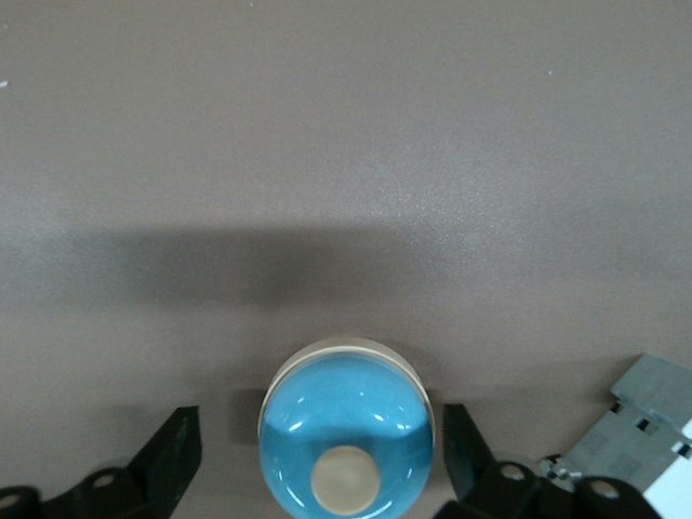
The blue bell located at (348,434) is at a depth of 12.5 cm.
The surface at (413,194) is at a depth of 15.4 cm.
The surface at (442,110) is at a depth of 15.3 cm.
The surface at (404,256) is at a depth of 15.5 cm.
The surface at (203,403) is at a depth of 15.8 cm.
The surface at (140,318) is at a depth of 15.7 cm.
